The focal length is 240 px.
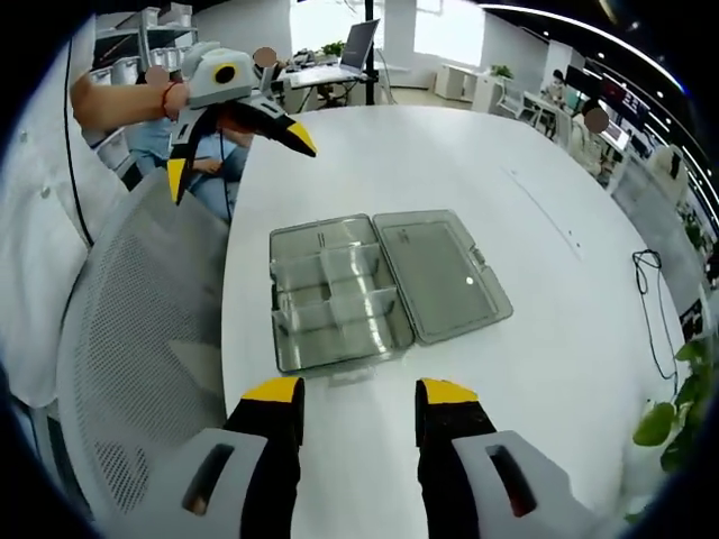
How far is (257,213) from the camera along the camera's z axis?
34.3 centimetres

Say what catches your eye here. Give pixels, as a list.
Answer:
- box (338, 294)
- mesh chair (147, 359)

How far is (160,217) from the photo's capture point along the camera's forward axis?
8.32 inches

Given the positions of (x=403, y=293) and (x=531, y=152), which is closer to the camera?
(x=403, y=293)

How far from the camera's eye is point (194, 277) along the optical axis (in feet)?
0.83

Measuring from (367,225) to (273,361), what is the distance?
18.1 cm

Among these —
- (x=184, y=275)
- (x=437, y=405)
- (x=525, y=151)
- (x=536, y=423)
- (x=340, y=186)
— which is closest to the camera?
(x=437, y=405)

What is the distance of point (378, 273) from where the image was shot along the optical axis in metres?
0.26

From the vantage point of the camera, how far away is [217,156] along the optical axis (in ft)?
2.90

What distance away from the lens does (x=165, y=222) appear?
22.0 centimetres

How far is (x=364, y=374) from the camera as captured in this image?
212mm

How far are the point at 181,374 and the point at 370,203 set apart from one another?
13.26 inches

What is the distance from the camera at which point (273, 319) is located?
194 millimetres

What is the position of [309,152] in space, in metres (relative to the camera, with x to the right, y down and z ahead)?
(-0.057, -0.136, 0.236)

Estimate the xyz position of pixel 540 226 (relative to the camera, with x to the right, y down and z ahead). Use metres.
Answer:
(0.329, -0.087, 0.335)

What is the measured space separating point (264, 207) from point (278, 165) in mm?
138

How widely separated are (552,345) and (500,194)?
0.29 meters
